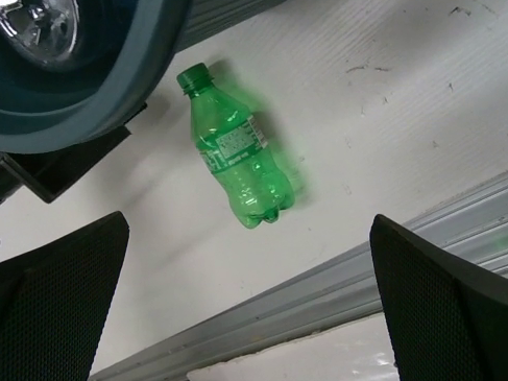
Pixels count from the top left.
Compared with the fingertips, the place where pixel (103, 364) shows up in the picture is lower.
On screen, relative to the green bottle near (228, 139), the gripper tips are lower.
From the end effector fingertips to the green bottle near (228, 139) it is 232 mm.
